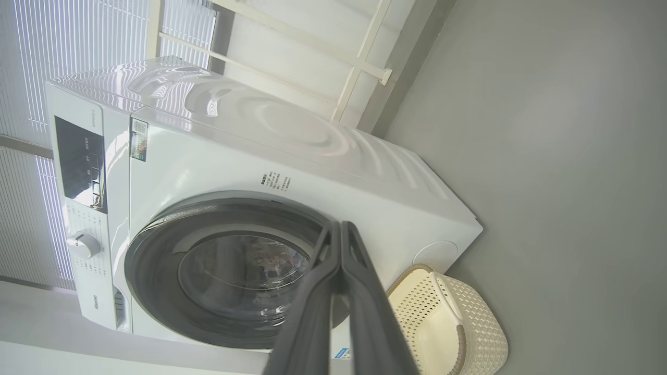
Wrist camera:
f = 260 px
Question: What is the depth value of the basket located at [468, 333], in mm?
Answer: I'd say 409 millimeters.

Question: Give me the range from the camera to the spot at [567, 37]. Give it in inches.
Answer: The depth is 20.1 inches.

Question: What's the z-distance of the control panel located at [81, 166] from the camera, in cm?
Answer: Maybe 40.6 centimeters.

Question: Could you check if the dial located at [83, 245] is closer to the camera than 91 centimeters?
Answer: yep

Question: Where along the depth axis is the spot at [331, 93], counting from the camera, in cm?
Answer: Estimated at 130.0 centimeters.

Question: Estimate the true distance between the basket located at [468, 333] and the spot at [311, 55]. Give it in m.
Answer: roughly 1.265 meters

